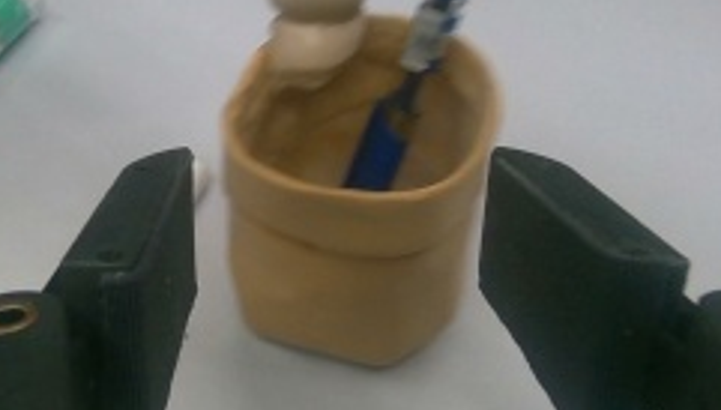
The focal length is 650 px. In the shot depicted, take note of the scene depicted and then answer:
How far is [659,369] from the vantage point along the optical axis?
0.078 m

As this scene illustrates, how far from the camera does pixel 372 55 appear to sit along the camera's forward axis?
0.192 metres

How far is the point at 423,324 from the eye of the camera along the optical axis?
0.610ft

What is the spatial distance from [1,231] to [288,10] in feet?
0.448

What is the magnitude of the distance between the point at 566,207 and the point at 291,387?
0.127 m

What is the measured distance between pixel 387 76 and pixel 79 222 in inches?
4.82

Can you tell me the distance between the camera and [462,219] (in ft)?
0.532

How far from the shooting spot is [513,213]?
0.311ft

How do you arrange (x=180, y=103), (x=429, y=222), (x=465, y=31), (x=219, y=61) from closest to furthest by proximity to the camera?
(x=429, y=222), (x=180, y=103), (x=219, y=61), (x=465, y=31)

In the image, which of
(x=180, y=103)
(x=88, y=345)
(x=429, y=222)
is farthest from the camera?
(x=180, y=103)

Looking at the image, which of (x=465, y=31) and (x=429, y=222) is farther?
(x=465, y=31)

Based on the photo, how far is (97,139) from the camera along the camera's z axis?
0.257m

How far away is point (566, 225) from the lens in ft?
0.272

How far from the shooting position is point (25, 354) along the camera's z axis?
0.058 meters

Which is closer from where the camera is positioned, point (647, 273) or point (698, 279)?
point (647, 273)

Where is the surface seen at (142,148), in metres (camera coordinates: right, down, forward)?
(-0.089, -0.023, 0.256)

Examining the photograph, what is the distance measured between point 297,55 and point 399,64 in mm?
37

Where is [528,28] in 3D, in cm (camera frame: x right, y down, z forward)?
(8.2, -8.8, 33.2)

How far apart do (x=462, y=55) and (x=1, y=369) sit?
0.149 meters

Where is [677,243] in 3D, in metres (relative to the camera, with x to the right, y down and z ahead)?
(0.108, 0.013, 0.242)

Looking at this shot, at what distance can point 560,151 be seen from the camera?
0.271m

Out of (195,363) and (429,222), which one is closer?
(429,222)

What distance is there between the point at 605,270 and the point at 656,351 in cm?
1.1
